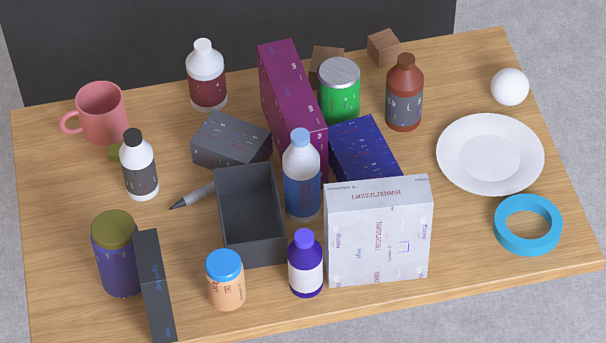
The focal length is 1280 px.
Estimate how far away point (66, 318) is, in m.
2.003
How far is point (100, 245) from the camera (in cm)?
191.7
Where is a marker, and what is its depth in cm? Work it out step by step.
Location: (195, 196)
Opposite edges: (168, 209), (214, 186)
Span in pixels = √((214 − 168)² + (209 − 186)²) = 51 px
Real span ≈ 8.5 cm
Depth = focal length × real span ÷ span in pixels = 1280 × 8.5 ÷ 51 = 213.3 cm
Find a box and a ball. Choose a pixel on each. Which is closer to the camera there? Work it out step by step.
Box: pixel (377, 229), depth ≈ 191.6 cm
Ball: pixel (509, 86), depth ≈ 220.6 cm
Depths: 191.6 < 220.6
Answer: box
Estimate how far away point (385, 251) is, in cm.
196.2
